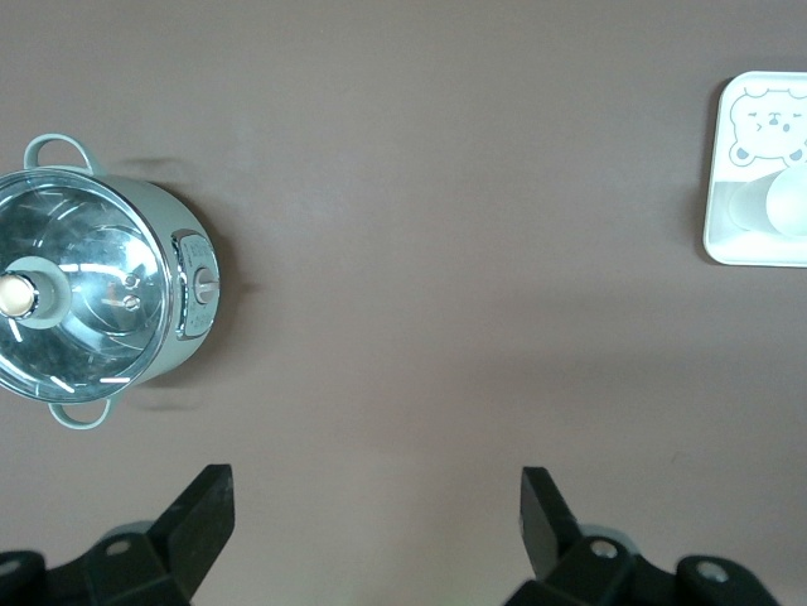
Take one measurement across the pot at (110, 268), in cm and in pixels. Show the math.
Real span: about 25.2 cm
Opposite edges: (109, 174), (109, 413)
Span in pixels = 413 - 174 = 239 px
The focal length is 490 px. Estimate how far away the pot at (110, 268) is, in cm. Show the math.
Distance from the camera = focal length * real span / span in pixels = 490 * 25.2 / 239 = 51.7 cm
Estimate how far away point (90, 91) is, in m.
0.59
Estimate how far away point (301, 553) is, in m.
0.67
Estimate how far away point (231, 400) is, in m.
0.64
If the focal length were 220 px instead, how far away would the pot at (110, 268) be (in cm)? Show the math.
Distance from the camera = focal length * real span / span in pixels = 220 * 25.2 / 239 = 23.2 cm
